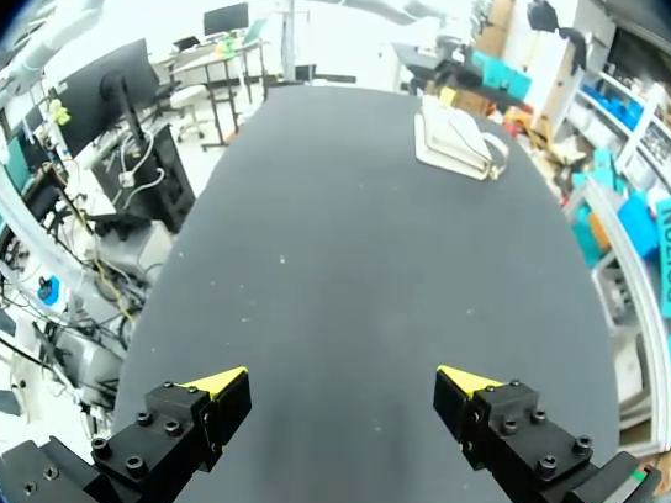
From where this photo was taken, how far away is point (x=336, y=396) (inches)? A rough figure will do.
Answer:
roughly 8 in
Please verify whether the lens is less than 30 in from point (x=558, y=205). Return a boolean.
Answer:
true
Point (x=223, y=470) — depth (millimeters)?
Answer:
roughly 154 mm
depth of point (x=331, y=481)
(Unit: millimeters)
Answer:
roughly 158 mm
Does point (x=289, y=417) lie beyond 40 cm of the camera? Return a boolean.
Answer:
false
